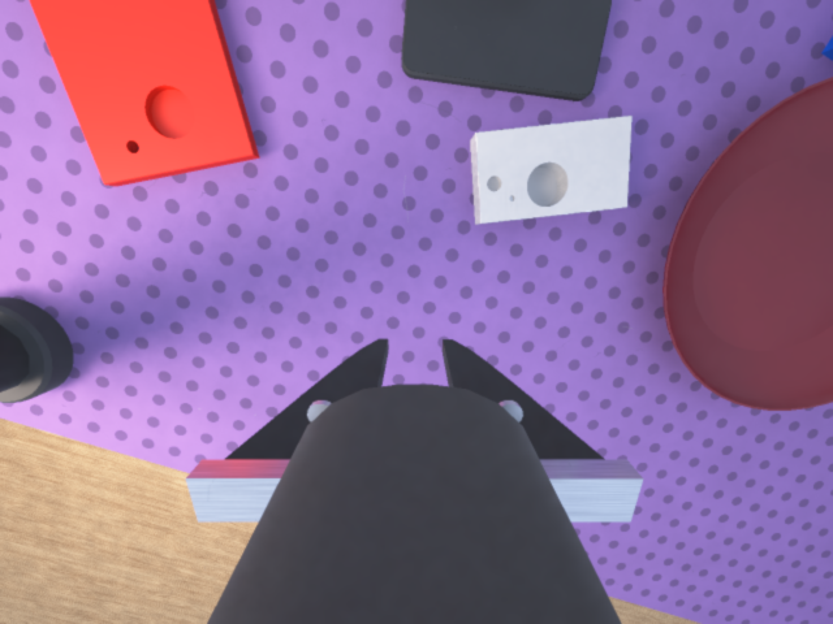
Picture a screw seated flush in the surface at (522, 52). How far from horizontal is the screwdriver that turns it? 90°.
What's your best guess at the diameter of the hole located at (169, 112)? 1.4 in.
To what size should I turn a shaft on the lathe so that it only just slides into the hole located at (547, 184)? 1.3 in.
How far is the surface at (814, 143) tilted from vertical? 69°.
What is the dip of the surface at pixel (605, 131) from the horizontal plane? 0°.
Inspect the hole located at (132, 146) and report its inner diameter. 0.4 in.
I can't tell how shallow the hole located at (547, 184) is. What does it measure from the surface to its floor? 0.7 in.
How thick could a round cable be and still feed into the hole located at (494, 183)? 0.4 in.
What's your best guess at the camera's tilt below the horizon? 76°.
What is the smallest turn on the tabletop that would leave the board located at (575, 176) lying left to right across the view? 6°.
